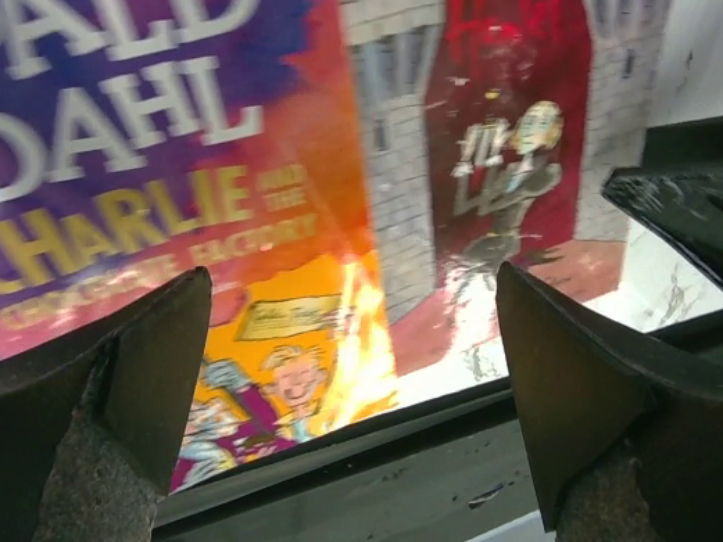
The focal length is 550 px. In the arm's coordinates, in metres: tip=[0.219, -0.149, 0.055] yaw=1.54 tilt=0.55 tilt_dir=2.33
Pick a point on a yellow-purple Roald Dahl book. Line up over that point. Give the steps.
Yellow-purple Roald Dahl book: pixel (132, 104)
Going straight down, the gripper lands at: (312, 224)
Offset right in the picture: about -0.046 m
Offset up in the picture: about 0.046 m
Picture right, in the arm's axes = (cos(yaw), sin(yaw)) = (cos(1.54), sin(1.54)) = (0.031, 1.000)
Picture up, in the arm's axes = (-sin(yaw), cos(yaw)) = (-1.000, 0.031)
Move = offset right * picture right + offset up * picture up = -0.046 * (0.031, 1.000) + 0.046 * (-1.000, 0.031) = (-0.047, -0.045) m
Goal = tip + move = (0.219, -0.149) + (-0.047, -0.045) = (0.172, -0.194) m
Length of the move = sqrt((-0.047)^2 + (-0.045)^2) = 0.065 m
Lined up before moving (within 0.02 m)? 0.065 >= 0.02, so no
